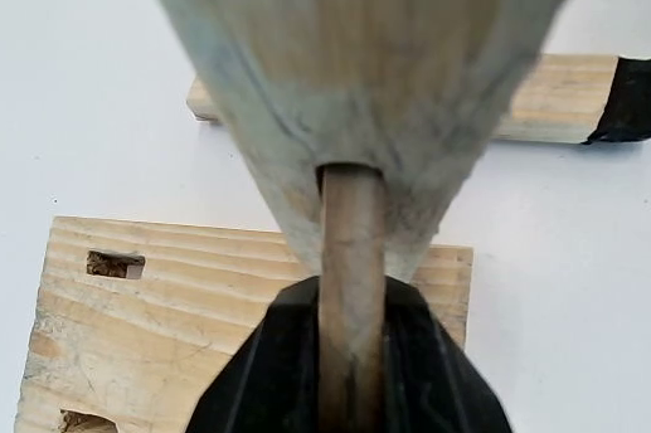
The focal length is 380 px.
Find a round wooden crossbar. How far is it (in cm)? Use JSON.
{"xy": [353, 223], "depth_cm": 6.8}
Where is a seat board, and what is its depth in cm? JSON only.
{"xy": [165, 311], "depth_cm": 16.7}
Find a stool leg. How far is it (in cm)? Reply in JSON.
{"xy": [560, 98], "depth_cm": 15.5}
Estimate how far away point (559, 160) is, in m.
0.172
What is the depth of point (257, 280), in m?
0.160
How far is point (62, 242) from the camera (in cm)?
18.1
